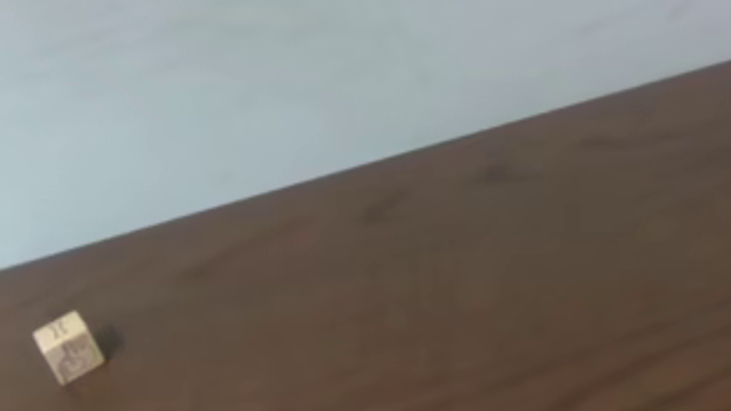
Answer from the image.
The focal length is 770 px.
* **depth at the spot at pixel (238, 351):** 17.4 in
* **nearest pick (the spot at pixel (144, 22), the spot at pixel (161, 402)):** The spot at pixel (161, 402)
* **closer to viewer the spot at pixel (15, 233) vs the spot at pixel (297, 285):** The spot at pixel (297, 285)
